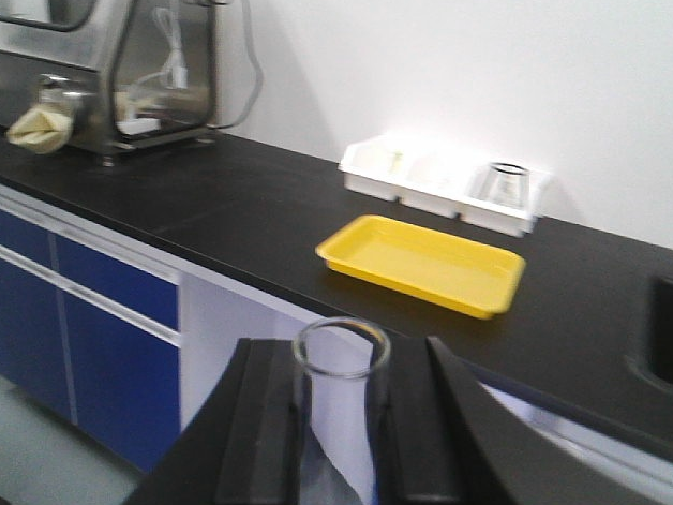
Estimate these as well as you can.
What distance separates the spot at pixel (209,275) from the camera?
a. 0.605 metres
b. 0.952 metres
b
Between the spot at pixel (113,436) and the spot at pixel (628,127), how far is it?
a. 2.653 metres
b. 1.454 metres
b
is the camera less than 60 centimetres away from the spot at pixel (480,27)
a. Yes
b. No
b
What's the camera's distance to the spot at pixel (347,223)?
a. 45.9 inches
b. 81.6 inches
a
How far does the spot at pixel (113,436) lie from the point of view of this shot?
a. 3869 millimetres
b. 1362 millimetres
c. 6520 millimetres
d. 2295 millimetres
b
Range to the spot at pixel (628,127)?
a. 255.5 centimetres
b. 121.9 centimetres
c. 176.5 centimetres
b
